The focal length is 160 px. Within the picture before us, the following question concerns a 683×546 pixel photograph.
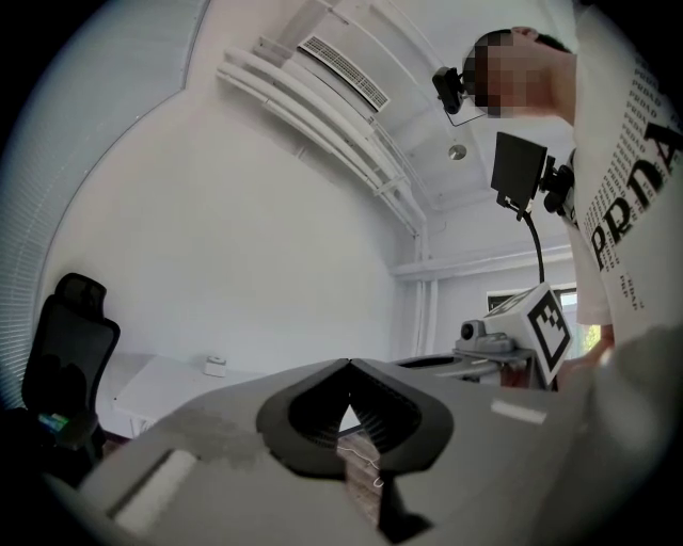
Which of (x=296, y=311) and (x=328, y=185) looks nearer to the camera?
(x=296, y=311)

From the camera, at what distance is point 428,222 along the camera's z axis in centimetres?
233.3

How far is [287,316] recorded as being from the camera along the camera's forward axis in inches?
49.28

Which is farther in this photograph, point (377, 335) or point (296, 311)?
point (377, 335)

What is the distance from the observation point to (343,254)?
173.4cm

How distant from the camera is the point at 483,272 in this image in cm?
171.4

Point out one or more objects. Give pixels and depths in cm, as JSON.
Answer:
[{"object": "tissue box", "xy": [217, 367], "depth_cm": 75.5}]

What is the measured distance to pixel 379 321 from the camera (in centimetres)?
198.5

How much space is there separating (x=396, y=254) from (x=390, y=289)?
1.987 ft

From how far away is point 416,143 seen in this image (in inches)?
65.64

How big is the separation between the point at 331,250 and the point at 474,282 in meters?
1.856

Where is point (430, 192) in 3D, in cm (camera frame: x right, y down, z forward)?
(141.8, -136.0, 231.2)

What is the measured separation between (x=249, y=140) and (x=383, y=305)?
95.62 inches

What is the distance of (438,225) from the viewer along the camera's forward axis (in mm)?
2224

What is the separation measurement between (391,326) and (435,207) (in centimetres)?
199.6

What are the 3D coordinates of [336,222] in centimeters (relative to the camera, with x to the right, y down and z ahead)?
(-8.9, -58.3, 174.2)

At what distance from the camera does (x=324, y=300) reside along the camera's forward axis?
1.506 metres

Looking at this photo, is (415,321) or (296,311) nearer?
(296,311)
